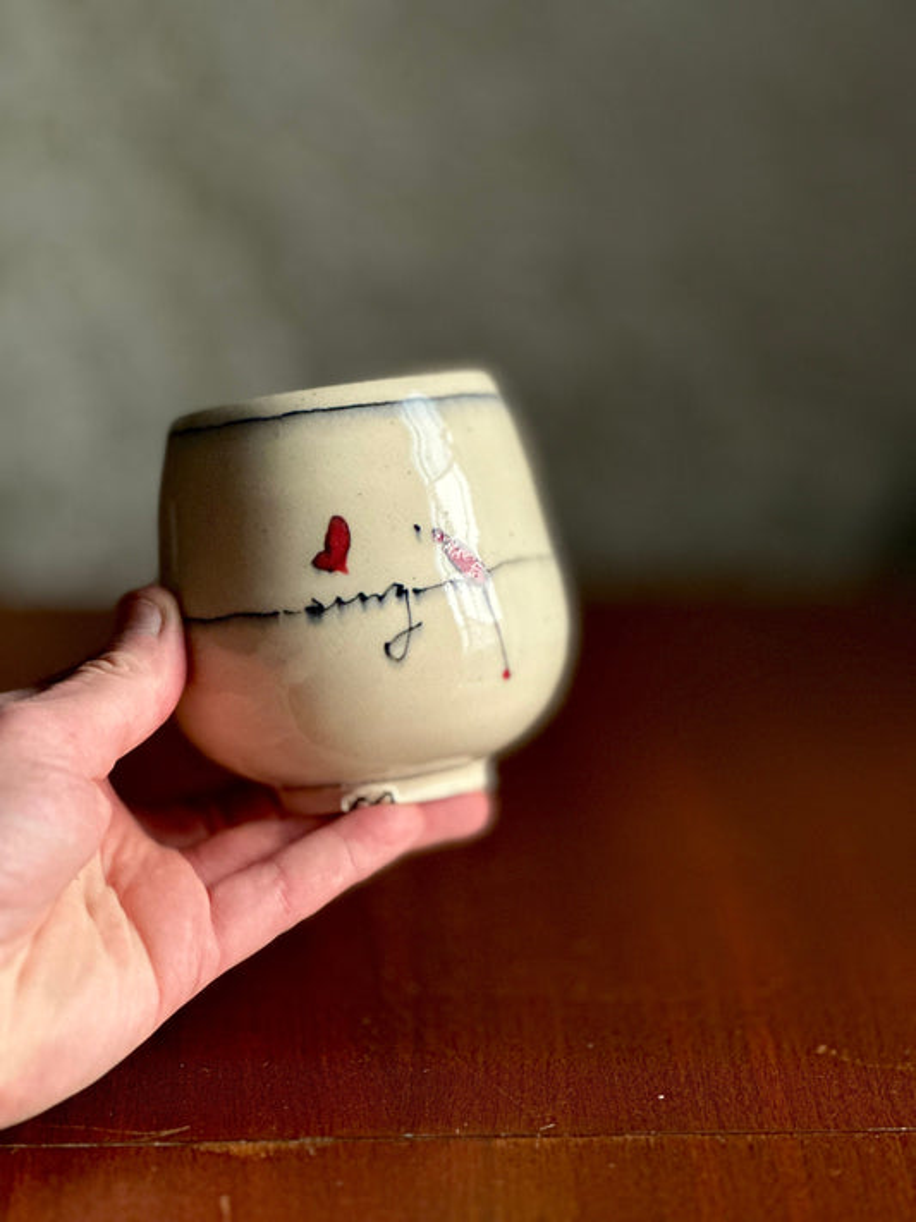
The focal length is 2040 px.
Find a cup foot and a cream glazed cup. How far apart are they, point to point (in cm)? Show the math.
Cup foot: pixel (389, 789), depth ≈ 48.2 cm
Cream glazed cup: pixel (363, 588), depth ≈ 44.3 cm
Offset across the image ≈ 4.7 cm
Depth offset = 48.2 - 44.3 = 3.9 cm
Distance = √(offset across the image² + depth offset²) = √(4.7² + 3.9²) = 6.1 cm
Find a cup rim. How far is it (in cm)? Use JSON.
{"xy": [344, 397], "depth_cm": 44.6}
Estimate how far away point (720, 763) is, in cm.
60.2
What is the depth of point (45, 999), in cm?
40.3
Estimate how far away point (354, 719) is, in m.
0.449
